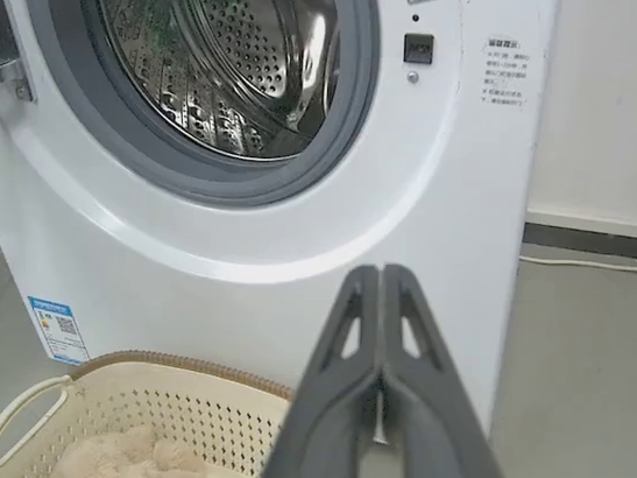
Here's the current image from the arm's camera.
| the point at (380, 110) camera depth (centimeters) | 46.9 |
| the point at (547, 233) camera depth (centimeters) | 101.6 |
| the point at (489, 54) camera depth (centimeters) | 39.4 |
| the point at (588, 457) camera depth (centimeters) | 66.0 |
